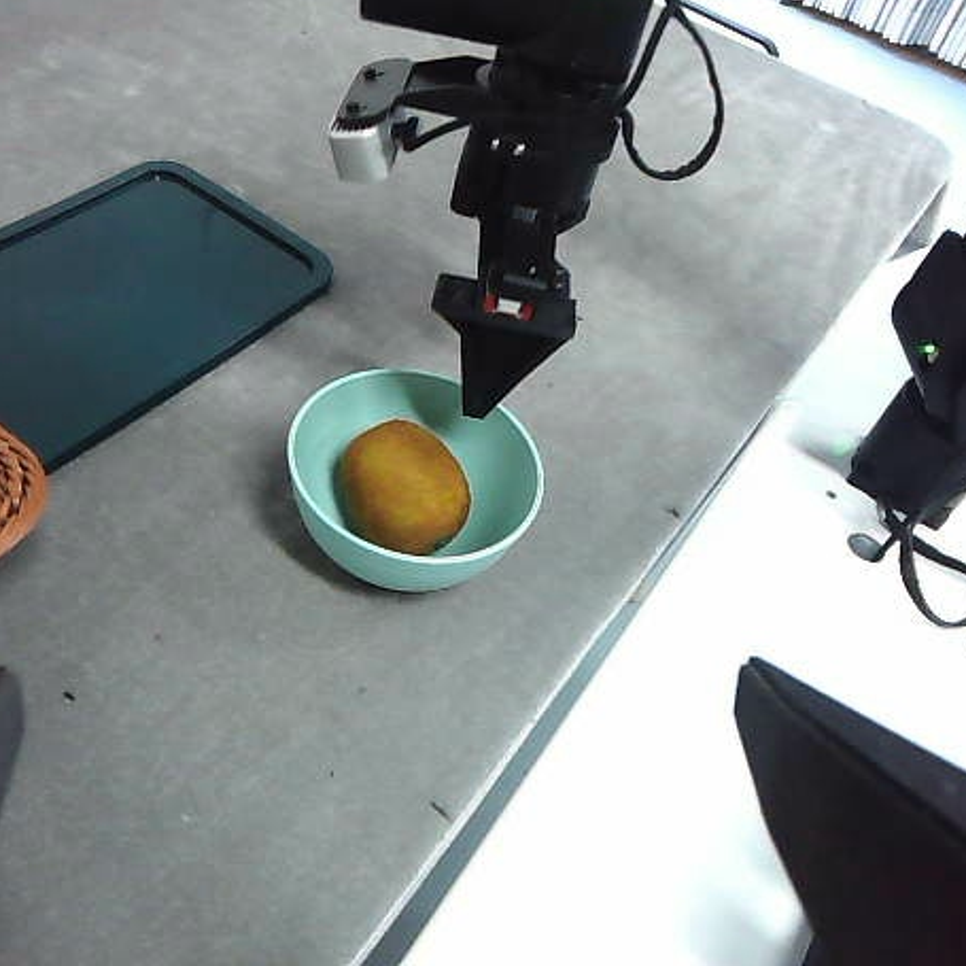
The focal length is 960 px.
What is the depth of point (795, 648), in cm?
47.3
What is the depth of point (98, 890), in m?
0.35
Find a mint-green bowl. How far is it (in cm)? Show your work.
Pixel: (497, 451)
Endpoints: (296, 416), (514, 539)
Size in the image = sqrt((514 - 296)^2 + (539 - 416)^2) = 250 px
Physical size: about 11.6 cm
Depth = focal length * physical size / size in the image = 960 * 11.6 / 250 = 44.5 cm
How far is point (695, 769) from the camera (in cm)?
42.3
